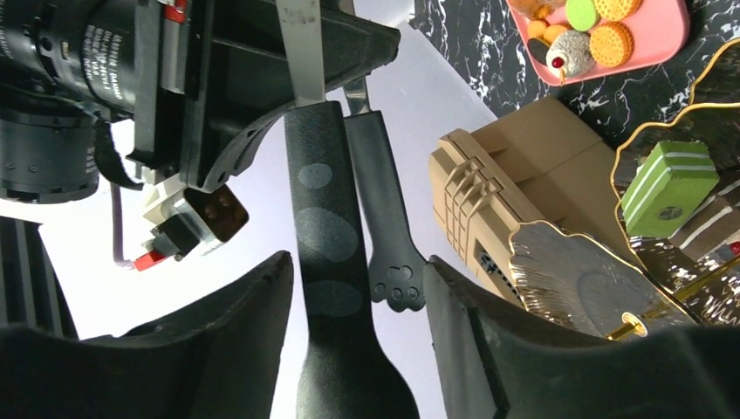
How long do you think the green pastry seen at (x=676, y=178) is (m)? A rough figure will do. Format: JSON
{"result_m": 0.08}
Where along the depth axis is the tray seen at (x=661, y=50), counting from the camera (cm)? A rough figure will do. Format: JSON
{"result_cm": 36}
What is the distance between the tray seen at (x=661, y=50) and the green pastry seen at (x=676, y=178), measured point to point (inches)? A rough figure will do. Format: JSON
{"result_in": 8}
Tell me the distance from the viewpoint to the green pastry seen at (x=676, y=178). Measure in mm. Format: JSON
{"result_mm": 234}
